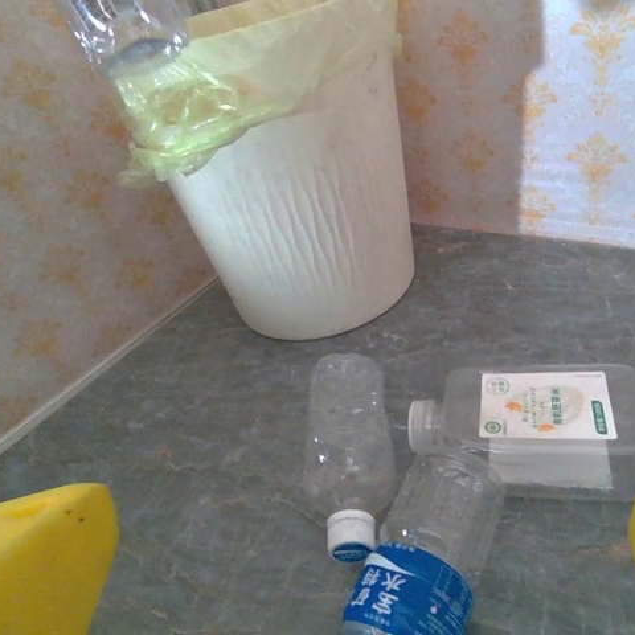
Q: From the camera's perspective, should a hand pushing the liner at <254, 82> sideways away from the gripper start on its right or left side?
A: right
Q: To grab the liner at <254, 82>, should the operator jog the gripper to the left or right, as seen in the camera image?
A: left
